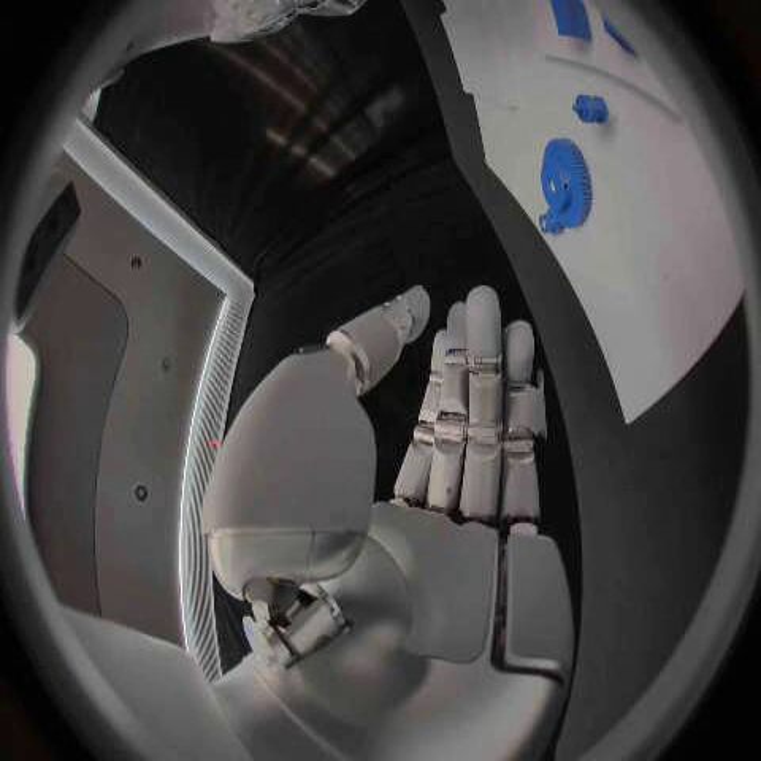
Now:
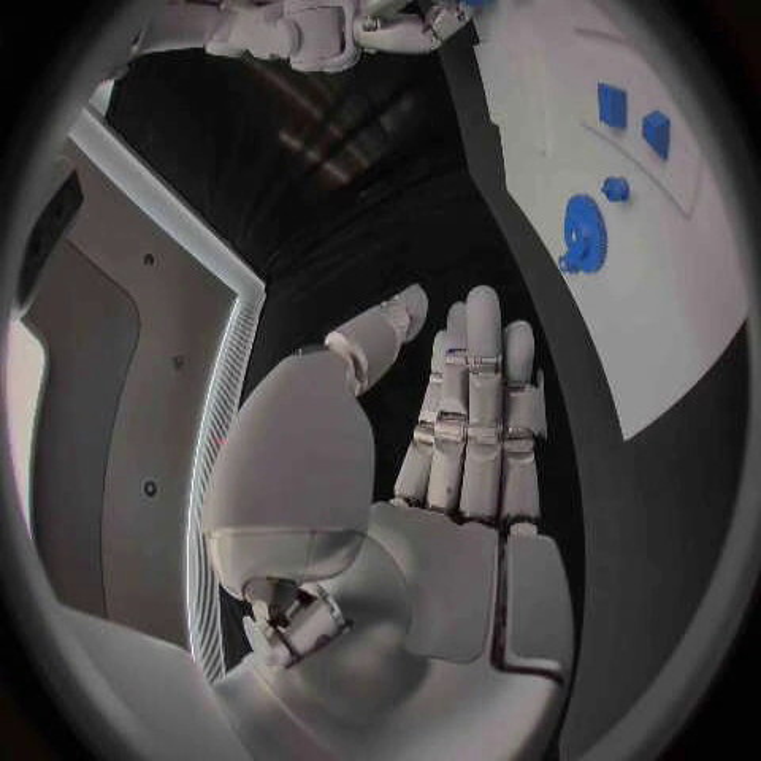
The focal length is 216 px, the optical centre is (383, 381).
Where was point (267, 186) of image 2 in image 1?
[253, 184]
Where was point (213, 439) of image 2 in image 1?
[204, 442]
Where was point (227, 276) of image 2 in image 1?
[214, 276]
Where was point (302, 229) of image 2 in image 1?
[289, 226]
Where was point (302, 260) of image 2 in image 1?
[289, 258]
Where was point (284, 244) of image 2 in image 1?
[272, 243]
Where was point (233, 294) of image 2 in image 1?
[222, 294]
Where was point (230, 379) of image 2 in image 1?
[219, 381]
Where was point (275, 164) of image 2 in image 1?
[260, 161]
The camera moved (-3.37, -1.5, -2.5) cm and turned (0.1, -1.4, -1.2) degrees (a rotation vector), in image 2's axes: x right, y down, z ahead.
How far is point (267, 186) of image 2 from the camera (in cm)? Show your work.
Same point in image 1: (253, 184)
Lens distortion: too large to triangulate
Depth by eye ≈ 100.8 cm
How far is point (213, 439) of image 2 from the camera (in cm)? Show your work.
Same point in image 1: (204, 442)
Lens distortion: too large to triangulate
Depth by eye ≈ 120.4 cm
